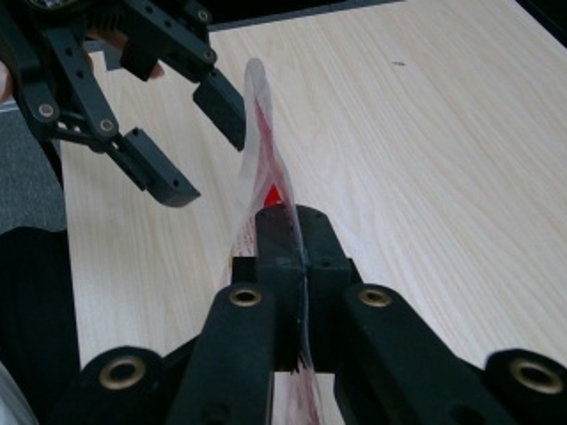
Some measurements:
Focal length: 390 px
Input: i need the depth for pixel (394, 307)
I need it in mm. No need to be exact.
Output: Approx. 71 mm
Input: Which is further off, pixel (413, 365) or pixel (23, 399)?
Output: Pixel (23, 399)
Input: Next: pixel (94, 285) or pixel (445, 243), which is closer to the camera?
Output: Pixel (94, 285)
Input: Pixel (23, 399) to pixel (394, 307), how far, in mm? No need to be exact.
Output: Approx. 398 mm
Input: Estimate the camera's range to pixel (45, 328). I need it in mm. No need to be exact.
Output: Approx. 354 mm
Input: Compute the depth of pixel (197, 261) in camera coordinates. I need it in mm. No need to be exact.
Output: Approx. 313 mm
